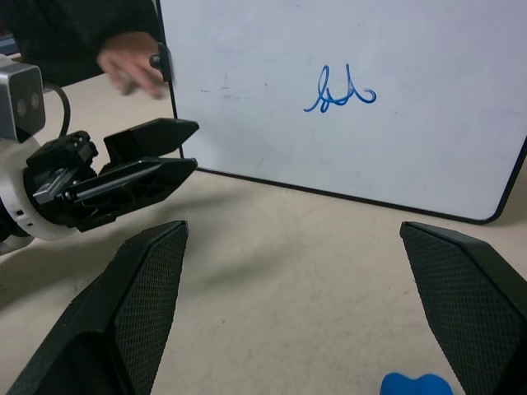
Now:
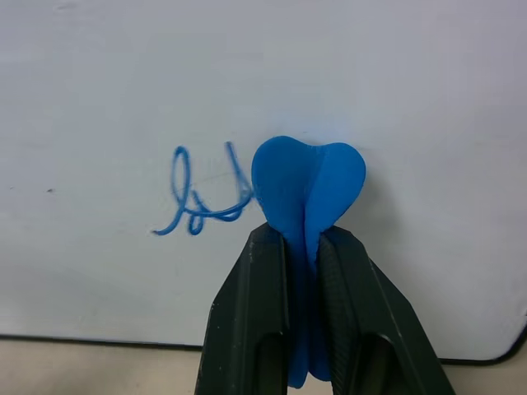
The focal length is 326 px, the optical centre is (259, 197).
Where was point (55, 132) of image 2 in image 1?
[275, 56]
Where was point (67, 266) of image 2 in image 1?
[257, 127]
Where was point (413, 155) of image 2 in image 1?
[431, 72]
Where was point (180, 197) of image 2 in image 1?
[320, 91]
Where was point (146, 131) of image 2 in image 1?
[313, 57]
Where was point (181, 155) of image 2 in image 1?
[325, 69]
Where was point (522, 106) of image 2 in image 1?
[481, 48]
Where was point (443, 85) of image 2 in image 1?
[444, 39]
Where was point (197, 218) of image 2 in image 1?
[326, 103]
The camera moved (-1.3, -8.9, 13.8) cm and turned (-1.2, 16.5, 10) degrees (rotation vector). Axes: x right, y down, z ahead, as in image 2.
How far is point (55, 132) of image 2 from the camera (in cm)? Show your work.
In image 1: (275, 56)
Lens distortion: small
Corrected for the turn = (275, 56) rotated by (1.2, -16.5, -10) degrees = (153, 50)
Parallax in x = 153 - 55 = 98 px
Pixels from centre = 153 - 259 = -106 px
Depth = (focal length · move right - pixels from centre · move ahead) / parallax = (326 · (-1.3) - (-106) · 13.8) / 98 = (-423.8 - (-1462.8)) / 98 = 1039 / 98 = 10.6 cm
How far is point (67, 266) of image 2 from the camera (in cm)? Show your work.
In image 1: (257, 127)
Lens distortion: small
Corrected for the turn = (257, 127) rotated by (1.2, -16.5, -10) degrees = (147, 126)
Parallax in y = 126 - 266 = -140 px
Pixels from centre = 126 - 197 = -71 px
Depth = (focal length · move down - pixels from centre · move ahead) / parallax = (326 · (-8.9) - (-71) · 13.8) / (-140) = (-2901.4 - (-979.8)) / (-140) = -1921.6 / (-140) = 13.7 cm
